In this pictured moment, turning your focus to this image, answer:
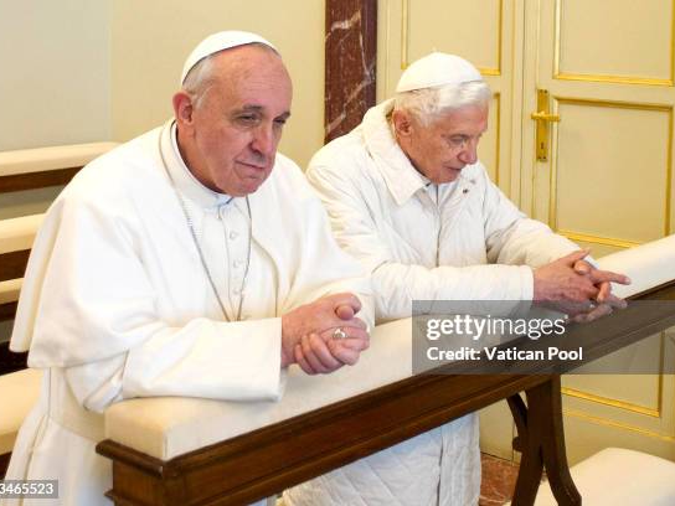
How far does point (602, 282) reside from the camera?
3.20 m

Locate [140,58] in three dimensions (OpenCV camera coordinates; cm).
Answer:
(-106, -105, 669)

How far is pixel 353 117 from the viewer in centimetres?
595

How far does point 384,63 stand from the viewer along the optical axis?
19.4 feet

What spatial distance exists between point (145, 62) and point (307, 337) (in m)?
4.51

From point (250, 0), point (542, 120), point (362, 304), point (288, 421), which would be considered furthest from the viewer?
point (250, 0)

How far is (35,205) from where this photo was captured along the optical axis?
20.0ft

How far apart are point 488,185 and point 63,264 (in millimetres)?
1563

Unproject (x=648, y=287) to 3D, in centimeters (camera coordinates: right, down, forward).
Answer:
(89, 10, 353)

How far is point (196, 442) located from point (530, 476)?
132 centimetres

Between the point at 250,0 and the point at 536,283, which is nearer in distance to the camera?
the point at 536,283

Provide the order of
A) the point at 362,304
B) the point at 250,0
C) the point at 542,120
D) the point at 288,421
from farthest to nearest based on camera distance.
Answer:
the point at 250,0 → the point at 542,120 → the point at 362,304 → the point at 288,421

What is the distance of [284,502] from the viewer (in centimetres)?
317

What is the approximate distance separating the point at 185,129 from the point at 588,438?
10.4 feet

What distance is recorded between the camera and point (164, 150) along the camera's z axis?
2.75 metres

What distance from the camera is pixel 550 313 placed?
3277 millimetres

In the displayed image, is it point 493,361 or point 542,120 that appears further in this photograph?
point 542,120

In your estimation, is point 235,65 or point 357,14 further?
point 357,14

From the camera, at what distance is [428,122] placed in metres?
3.35

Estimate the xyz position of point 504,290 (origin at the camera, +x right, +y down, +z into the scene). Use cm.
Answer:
(43, 10, 318)

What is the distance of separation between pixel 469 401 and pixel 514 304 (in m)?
0.44

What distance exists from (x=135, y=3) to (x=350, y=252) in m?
3.84

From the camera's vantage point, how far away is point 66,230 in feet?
8.23
